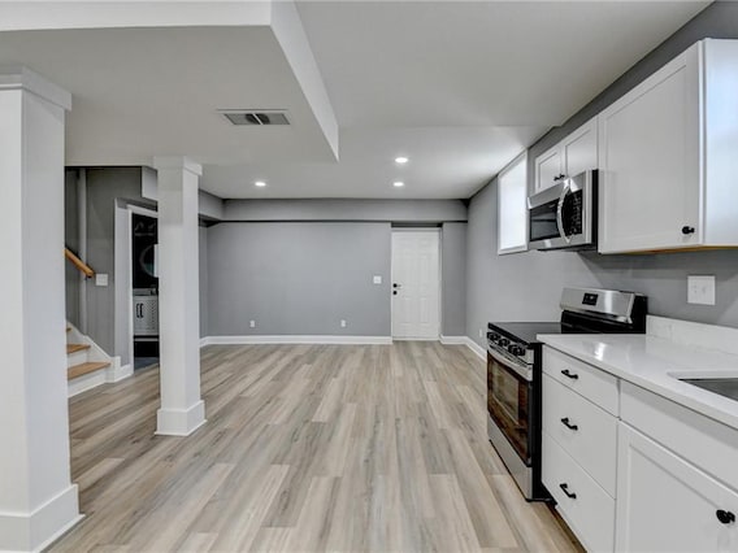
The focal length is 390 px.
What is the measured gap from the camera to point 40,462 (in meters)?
1.83

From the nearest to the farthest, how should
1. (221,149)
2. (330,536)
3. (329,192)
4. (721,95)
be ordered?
(721,95) < (330,536) < (221,149) < (329,192)

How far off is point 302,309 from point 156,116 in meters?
4.64

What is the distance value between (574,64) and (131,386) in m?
4.93

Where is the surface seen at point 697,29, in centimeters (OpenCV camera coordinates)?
(146, -110, 167)

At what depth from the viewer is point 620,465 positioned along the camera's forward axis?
4.51 feet

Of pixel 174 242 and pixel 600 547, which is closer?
pixel 600 547

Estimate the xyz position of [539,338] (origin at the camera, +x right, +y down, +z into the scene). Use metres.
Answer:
(0.93, 0.33, 2.07)

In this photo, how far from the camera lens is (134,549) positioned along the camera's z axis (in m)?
1.80

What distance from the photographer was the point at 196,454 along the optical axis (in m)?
2.70

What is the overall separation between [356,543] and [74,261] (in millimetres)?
4298

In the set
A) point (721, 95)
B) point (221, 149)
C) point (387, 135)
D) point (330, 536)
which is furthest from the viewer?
point (387, 135)

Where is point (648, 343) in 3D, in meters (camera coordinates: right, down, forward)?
(1.32, 0.31, 1.77)

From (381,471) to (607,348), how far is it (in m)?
1.53

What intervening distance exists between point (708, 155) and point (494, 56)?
1.11m

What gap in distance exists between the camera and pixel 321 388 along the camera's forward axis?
13.7 feet

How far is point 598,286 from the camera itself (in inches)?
99.2

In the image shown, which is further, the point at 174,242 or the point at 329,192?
the point at 329,192

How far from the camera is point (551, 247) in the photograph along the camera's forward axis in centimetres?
252

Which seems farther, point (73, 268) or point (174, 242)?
point (73, 268)

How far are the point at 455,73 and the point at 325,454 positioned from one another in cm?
255

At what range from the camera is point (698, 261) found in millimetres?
1690

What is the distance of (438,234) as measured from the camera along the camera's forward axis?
22.7 ft
